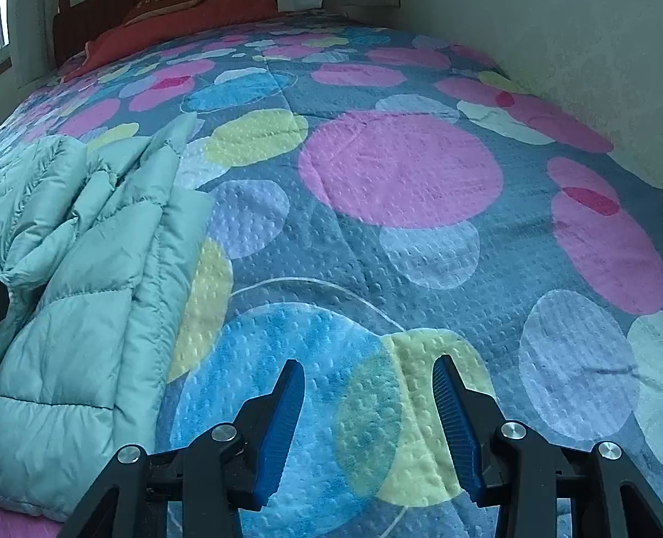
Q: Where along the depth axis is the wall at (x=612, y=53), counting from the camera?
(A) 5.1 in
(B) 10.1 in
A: (B) 10.1 in
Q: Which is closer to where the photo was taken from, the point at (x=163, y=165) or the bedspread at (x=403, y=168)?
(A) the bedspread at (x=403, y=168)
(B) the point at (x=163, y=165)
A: (B) the point at (x=163, y=165)
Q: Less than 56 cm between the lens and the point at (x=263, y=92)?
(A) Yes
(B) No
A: (A) Yes
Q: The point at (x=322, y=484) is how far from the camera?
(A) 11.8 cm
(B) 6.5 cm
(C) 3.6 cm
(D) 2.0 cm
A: (A) 11.8 cm
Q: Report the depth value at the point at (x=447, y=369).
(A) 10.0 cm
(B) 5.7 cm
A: (A) 10.0 cm
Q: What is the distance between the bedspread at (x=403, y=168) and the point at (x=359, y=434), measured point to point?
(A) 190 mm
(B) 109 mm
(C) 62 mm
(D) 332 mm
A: (A) 190 mm
